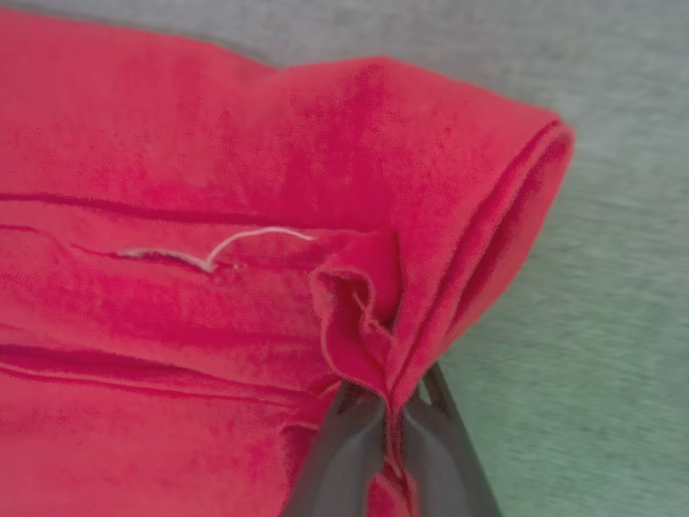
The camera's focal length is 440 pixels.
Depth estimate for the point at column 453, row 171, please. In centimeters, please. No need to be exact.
8 centimetres.

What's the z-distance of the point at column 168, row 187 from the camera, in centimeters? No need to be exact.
10 centimetres.

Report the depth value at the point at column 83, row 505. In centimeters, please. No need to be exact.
13 centimetres.

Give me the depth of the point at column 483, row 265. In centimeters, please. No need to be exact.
9 centimetres.

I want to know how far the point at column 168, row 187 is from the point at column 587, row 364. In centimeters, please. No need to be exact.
10 centimetres.

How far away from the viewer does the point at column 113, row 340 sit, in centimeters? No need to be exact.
11 centimetres.

